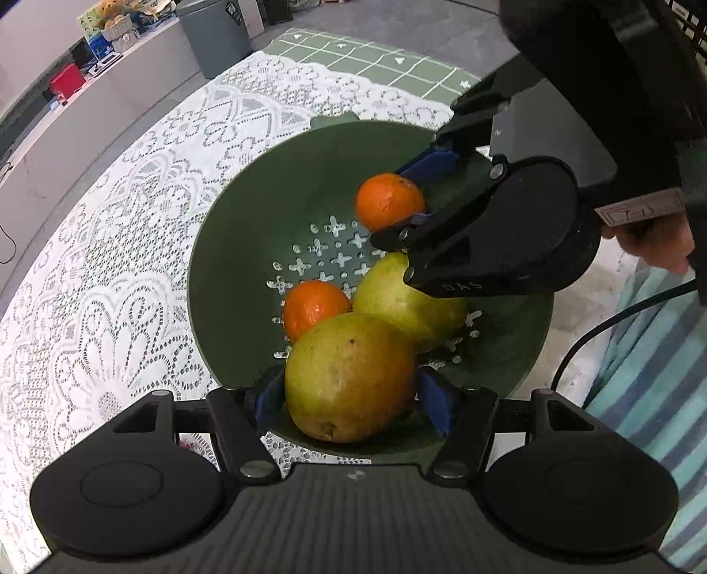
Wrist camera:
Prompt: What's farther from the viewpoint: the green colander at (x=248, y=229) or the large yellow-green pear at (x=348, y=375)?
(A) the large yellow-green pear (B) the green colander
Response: B

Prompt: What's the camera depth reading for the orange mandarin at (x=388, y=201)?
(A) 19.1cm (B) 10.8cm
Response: A

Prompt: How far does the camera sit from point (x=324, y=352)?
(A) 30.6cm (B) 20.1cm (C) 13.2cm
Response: C

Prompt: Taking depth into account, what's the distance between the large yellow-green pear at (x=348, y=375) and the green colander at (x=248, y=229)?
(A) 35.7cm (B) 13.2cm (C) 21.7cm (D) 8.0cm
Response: B

